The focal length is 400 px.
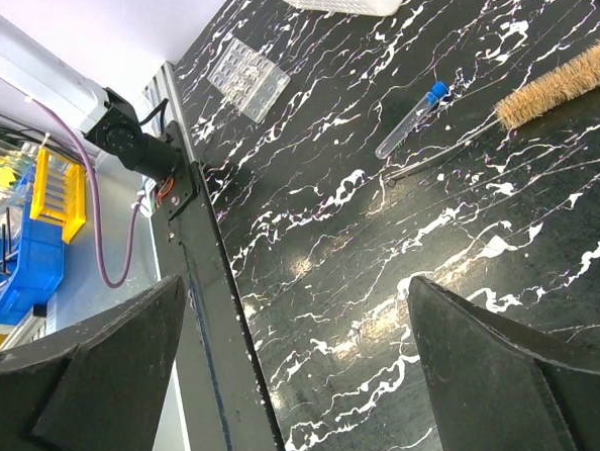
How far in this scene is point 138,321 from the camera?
106 millimetres

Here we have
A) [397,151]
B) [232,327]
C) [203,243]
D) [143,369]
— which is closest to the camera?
[143,369]

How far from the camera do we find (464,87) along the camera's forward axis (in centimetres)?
36.3

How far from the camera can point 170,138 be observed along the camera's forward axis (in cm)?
68.5

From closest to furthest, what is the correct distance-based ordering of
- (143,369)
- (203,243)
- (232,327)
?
(143,369), (232,327), (203,243)

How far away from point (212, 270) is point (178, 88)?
419 mm

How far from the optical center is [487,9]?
0.37 meters

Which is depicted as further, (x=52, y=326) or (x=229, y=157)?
(x=52, y=326)

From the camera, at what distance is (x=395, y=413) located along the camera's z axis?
308mm

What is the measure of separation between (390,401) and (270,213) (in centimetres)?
25.0

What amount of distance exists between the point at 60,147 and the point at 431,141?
0.87m

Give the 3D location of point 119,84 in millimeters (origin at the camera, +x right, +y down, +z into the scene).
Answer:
(-382, -298, 838)

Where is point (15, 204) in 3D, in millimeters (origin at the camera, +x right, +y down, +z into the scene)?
(-652, -47, 898)

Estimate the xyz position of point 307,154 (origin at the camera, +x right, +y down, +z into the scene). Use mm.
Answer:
(9, -83, 467)

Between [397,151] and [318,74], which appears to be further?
[318,74]

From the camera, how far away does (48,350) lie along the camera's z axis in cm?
7.9

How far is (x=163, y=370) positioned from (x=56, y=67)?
0.50 metres

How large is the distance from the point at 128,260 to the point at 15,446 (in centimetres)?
62.4

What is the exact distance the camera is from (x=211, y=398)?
43.6 cm

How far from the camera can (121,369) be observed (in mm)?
95

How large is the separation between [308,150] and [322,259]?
139 mm

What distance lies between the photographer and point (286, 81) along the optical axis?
53.6 centimetres

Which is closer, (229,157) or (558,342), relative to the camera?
(558,342)
